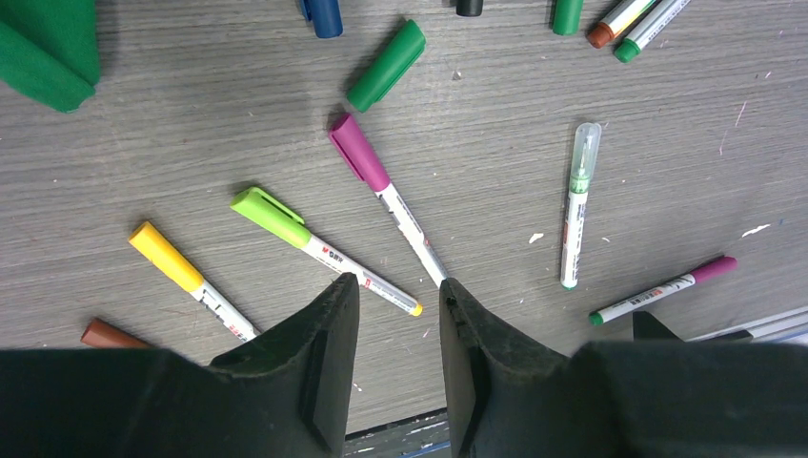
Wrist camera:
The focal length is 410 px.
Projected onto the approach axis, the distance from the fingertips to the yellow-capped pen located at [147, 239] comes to 3.5 centimeters.
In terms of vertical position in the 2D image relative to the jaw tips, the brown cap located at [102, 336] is further down.
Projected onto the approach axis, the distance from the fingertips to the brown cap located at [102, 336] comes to 1.3 centimeters.
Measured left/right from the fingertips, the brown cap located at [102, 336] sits 15.5 centimeters to the left.
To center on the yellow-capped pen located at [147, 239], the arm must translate left.
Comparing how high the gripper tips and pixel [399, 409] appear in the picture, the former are higher.
